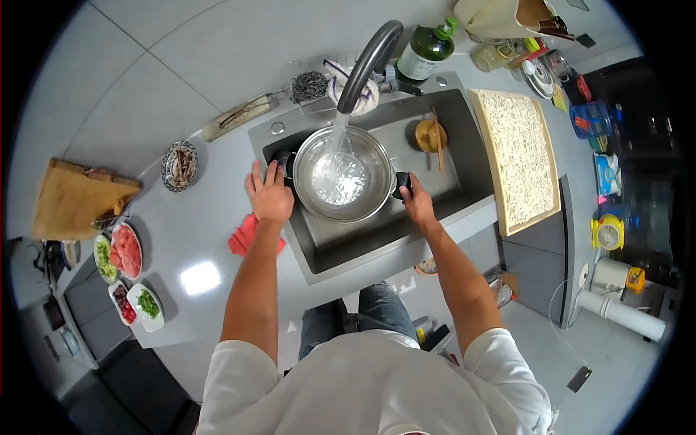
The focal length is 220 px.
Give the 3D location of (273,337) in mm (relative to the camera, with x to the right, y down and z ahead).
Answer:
(-111, 178, 289)

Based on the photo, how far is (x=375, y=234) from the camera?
75.1 centimetres

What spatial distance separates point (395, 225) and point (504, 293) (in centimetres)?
120.5

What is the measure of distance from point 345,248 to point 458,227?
0.375 m

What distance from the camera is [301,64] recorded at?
39.8cm

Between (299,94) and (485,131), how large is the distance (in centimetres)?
54.4

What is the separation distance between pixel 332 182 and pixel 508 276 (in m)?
1.508

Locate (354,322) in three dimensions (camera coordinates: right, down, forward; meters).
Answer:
(0.024, 0.307, 0.618)

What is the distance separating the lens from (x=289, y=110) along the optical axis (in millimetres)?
525

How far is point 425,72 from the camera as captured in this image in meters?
0.449

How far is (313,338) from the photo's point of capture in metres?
0.581

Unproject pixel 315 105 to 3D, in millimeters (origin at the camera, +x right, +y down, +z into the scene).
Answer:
(-82, -301, 531)

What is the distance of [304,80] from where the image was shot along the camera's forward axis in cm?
38.9

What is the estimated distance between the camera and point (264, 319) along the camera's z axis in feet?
0.958

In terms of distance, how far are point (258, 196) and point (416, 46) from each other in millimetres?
518

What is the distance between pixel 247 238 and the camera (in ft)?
1.694

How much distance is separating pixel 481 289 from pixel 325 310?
490mm

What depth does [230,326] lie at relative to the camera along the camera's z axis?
0.259m
